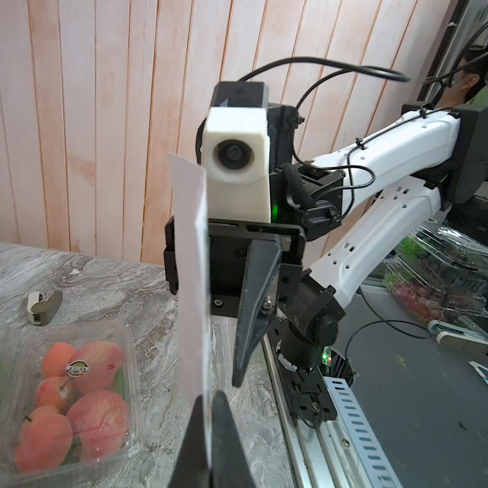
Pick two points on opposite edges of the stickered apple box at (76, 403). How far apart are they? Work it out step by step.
Actual size ≈ 13.9 cm
Edges: (2, 407), (140, 400)
Size in pixels = √((140 − 2)² + (407 − 400)²) = 138 px
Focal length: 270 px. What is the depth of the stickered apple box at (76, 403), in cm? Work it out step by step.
Depth = focal length × actual size / size in pixels = 270 × 13.9 / 138 = 27.2 cm
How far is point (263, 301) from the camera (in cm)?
17.0
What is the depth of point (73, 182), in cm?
63.5
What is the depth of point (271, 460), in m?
0.330
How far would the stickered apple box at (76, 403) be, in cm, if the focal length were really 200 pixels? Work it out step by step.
Depth = focal length × actual size / size in pixels = 200 × 13.9 / 138 = 20.1 cm
